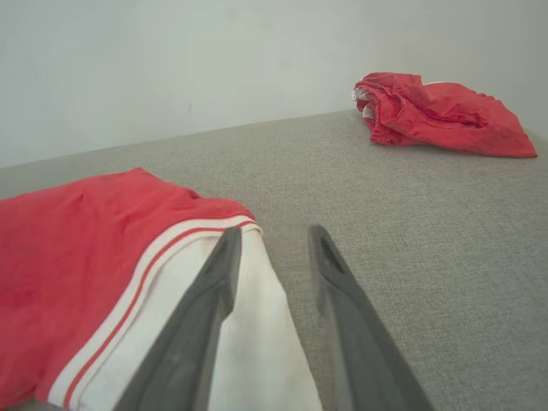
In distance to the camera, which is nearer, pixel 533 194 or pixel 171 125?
pixel 533 194

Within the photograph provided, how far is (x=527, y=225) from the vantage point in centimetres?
19.6

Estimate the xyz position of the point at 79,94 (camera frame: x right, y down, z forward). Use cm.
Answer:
(-38.4, -21.9, 57.2)

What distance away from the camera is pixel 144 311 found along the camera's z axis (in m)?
0.149

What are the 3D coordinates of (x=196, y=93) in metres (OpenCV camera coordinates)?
(-0.153, -0.219, 0.573)

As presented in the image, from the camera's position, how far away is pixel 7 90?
0.566m

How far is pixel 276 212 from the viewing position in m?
0.239

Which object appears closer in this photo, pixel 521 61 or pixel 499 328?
pixel 499 328

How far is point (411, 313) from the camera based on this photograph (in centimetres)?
15.6

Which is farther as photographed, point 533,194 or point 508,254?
point 533,194

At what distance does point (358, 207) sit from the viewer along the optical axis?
23.1 centimetres

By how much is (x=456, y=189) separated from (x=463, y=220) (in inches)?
1.59

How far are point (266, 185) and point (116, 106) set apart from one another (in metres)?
0.477

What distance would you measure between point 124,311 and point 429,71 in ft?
2.089

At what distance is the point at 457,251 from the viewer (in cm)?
18.6

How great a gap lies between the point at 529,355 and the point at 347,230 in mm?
126

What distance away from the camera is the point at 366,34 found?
20.33 inches
